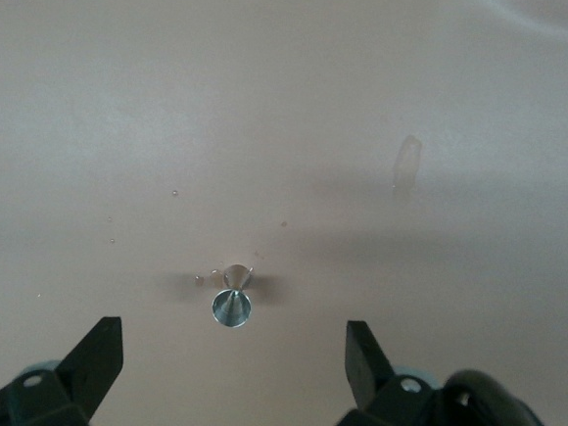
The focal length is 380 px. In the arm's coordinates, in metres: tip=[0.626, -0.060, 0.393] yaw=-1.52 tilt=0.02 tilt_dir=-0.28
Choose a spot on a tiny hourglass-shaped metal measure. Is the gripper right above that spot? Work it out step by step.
Tiny hourglass-shaped metal measure: at (231, 307)
Spot straight below the gripper: (249, 219)
Gap right in the picture ≈ -0.022 m
Gap up in the picture ≈ -0.098 m
Picture right, in the arm's axes = (cos(yaw), sin(yaw)) = (cos(-1.52), sin(-1.52)) = (0.051, -0.999)
Picture up, in the arm's axes = (-sin(yaw), cos(yaw)) = (0.999, 0.051)
Move = gap right × picture right + gap up × picture up = -0.022 × (0.051, -0.999) + (-0.098) × (0.999, 0.051) = (-0.099, 0.017) m
Goal = tip + move = (0.626, -0.060) + (-0.099, 0.017) = (0.527, -0.043) m
Distance to move = √((-0.099)² + 0.017²) = 0.100 m
Lined up (within 0.02 m)? 0.100 ≥ 0.02, so no
